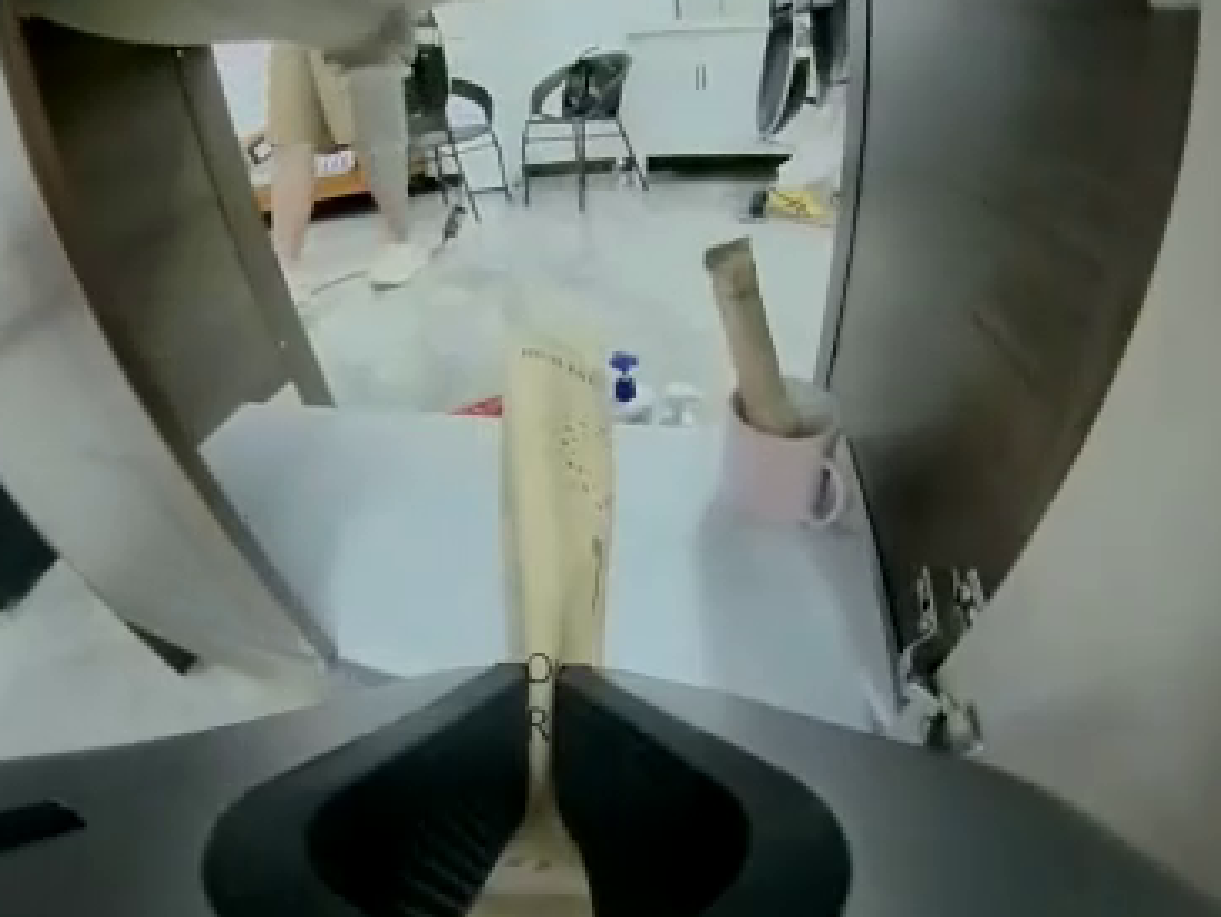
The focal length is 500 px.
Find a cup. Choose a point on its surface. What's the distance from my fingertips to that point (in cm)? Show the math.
Where the fingertips would meet: pixel (531, 653), depth ≈ 10.7 cm
Cup: pixel (784, 480), depth ≈ 33.5 cm
Ahead = object depth - fingertip depth = 33.5 - 10.7 = 22.8 cm
Right of the fingertips ≈ 16.1 cm
Down from the fingertips ≈ -0.8 cm
Straight-line distance = √(ahead² + right² + down²) = √(22.8² + 16.1² + (-0.8)²) = 27.9 cm
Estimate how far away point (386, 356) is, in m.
1.256
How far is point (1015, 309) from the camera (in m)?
0.177
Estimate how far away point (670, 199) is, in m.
2.234
